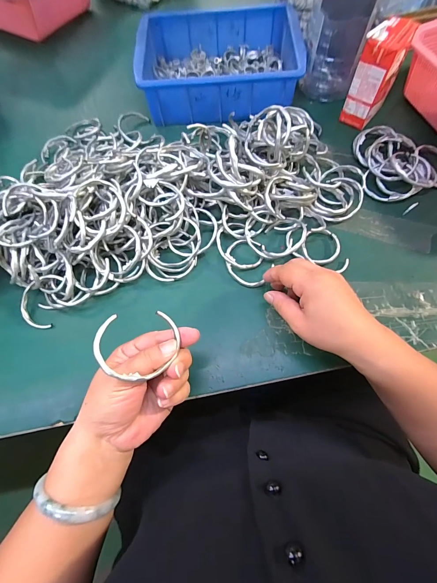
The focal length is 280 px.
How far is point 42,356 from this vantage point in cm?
32.5

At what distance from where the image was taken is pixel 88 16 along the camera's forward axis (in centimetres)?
60.4

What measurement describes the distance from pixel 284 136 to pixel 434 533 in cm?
35.5

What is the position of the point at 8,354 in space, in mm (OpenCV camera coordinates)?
(-243, 73, 325)

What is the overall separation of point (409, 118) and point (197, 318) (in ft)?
1.492

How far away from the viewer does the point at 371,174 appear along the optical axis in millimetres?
389

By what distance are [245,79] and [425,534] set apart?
50.4cm

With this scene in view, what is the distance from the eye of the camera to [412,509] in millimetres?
171

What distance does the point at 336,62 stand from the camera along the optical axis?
0.429m

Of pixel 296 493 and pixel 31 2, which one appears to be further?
pixel 31 2

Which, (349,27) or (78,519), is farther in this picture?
(349,27)

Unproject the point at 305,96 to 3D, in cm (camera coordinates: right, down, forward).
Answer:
(14.4, -32.1, 46.4)

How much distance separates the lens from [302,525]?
0.548ft

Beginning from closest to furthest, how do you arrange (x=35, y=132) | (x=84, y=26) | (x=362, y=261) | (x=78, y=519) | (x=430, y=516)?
(x=430, y=516) → (x=78, y=519) → (x=362, y=261) → (x=35, y=132) → (x=84, y=26)

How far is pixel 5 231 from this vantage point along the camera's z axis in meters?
0.337

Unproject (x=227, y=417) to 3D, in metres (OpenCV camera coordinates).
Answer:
(0.011, 0.160, 0.358)

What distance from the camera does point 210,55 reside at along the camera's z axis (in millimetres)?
498

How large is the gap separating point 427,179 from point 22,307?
21.32 inches

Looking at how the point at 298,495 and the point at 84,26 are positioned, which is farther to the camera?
the point at 84,26

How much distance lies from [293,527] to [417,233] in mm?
362

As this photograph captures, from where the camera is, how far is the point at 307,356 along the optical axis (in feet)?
1.032

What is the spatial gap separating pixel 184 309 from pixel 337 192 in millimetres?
259

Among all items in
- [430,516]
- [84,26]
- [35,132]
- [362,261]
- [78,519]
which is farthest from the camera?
[84,26]
